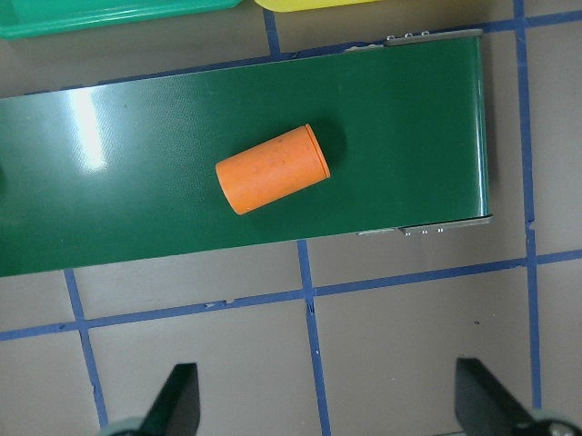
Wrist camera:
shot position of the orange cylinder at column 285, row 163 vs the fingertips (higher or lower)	Higher
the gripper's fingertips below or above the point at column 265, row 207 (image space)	Below
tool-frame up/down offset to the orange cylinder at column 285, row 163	Up by 8.1 centimetres
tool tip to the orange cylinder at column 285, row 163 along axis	18.0 centimetres
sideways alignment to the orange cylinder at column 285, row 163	Left by 1.8 centimetres
